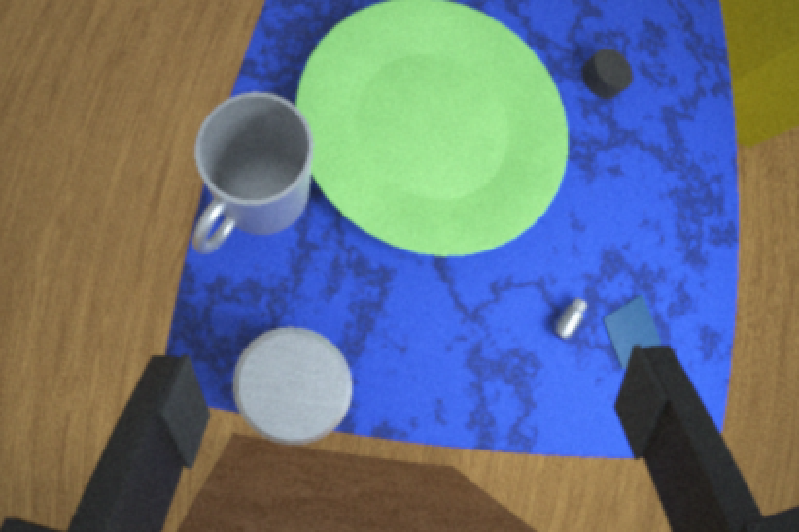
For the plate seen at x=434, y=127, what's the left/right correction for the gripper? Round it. Estimate: 3 cm to the right.
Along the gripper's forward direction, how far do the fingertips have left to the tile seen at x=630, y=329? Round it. The tile seen at x=630, y=329: 29 cm.
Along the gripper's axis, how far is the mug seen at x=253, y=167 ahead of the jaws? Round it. 32 cm forward.
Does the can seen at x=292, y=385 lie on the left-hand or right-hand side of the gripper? I'm going with left.
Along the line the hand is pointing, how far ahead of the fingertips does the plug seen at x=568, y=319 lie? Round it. 27 cm from the fingertips.
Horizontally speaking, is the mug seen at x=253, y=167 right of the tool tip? Nope
